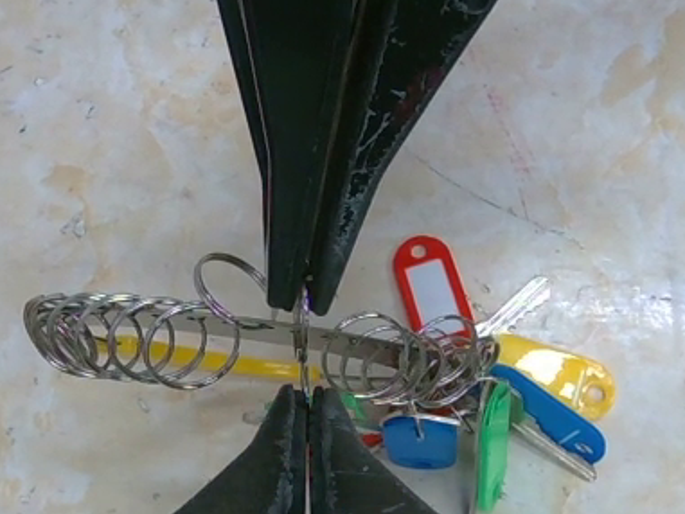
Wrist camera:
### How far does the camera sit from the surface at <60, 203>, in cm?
30.5

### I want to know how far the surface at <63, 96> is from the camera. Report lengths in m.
0.328

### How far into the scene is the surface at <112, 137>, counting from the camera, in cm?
31.4

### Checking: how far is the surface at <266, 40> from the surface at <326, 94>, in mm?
13

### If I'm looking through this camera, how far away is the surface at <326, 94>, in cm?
11.7

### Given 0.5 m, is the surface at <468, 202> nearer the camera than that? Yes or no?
yes

